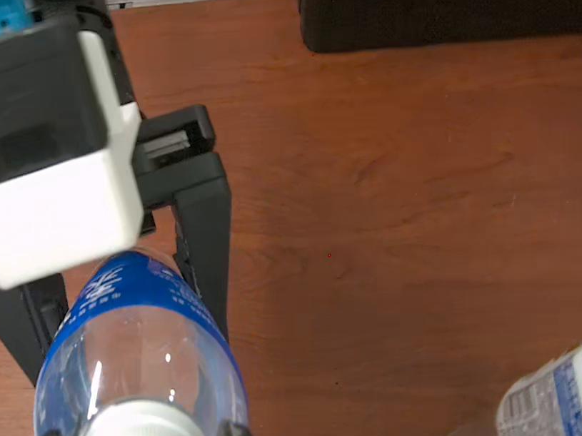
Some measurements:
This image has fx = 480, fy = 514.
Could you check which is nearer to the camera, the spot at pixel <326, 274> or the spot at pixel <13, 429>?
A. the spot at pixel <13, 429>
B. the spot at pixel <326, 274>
A
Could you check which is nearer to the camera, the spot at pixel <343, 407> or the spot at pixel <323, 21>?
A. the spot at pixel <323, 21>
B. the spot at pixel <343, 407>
B
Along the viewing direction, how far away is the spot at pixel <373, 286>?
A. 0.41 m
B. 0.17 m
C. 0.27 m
A
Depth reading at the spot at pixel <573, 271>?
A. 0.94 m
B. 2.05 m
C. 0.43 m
C
